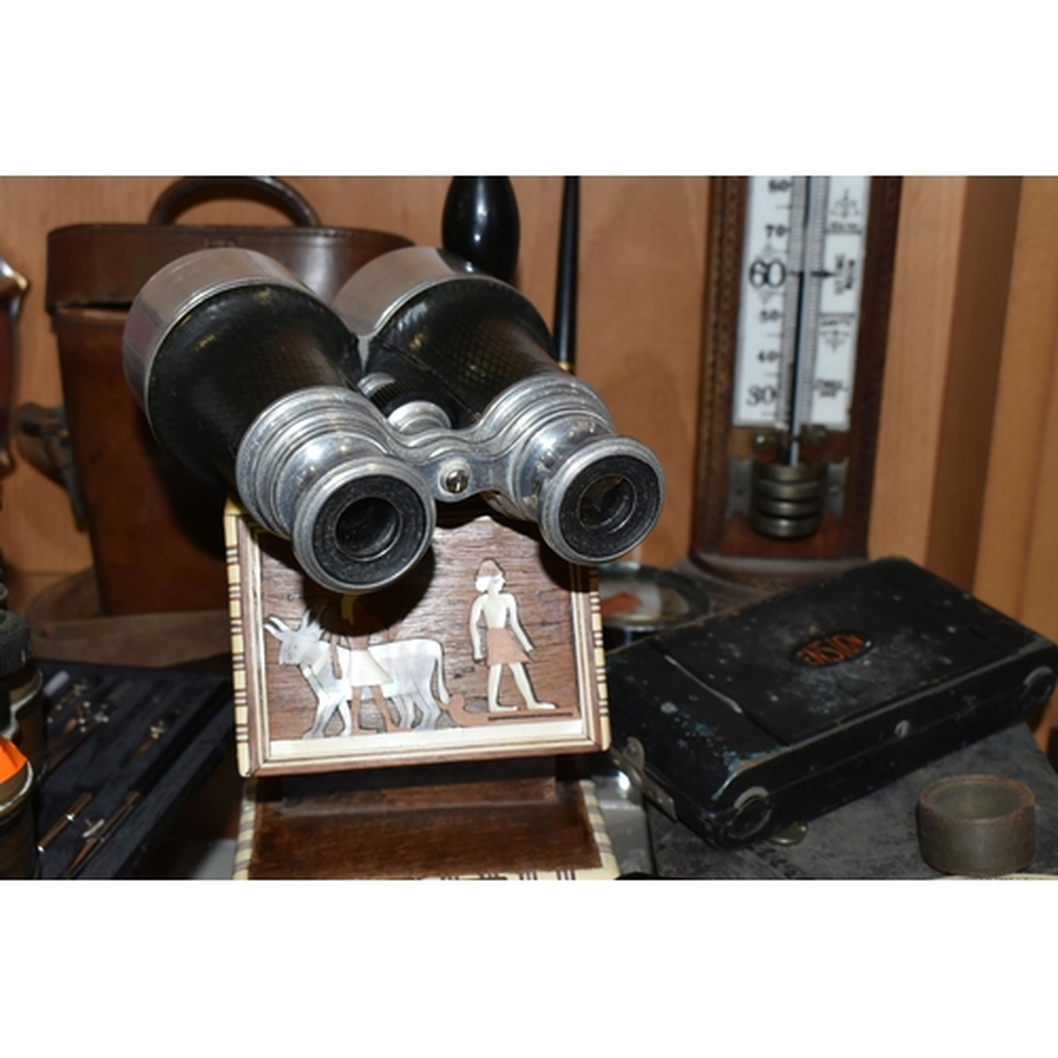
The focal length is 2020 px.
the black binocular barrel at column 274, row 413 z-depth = 516 millimetres.
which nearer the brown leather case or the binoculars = The binoculars.
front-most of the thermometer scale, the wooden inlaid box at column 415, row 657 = The wooden inlaid box.
